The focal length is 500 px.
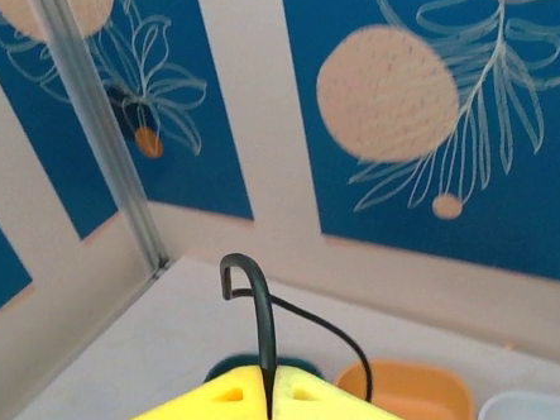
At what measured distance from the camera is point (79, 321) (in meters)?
0.90

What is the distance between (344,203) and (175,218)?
373mm

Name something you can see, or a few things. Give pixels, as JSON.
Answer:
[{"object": "single black cable", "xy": [262, 311]}]

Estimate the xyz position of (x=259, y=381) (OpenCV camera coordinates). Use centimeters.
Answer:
(-0.3, 2.9, 8.4)

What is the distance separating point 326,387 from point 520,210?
22.54 inches

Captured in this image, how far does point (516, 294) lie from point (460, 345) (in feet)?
0.38

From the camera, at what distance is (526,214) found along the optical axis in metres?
0.58

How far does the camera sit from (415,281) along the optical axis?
28.82 inches

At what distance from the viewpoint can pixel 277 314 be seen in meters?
0.83

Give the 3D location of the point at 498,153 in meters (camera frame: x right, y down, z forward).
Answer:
(0.243, -0.062, 0.559)

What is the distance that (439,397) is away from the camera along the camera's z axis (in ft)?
2.06

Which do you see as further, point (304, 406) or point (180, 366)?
point (180, 366)

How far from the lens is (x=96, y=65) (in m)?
0.80

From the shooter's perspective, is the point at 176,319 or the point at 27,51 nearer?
the point at 27,51

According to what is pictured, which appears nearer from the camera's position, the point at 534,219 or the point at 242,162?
the point at 534,219

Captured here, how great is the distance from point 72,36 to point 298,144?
0.41 metres

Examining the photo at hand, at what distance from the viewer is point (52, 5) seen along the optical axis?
0.75 meters

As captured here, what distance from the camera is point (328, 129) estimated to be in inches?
25.79
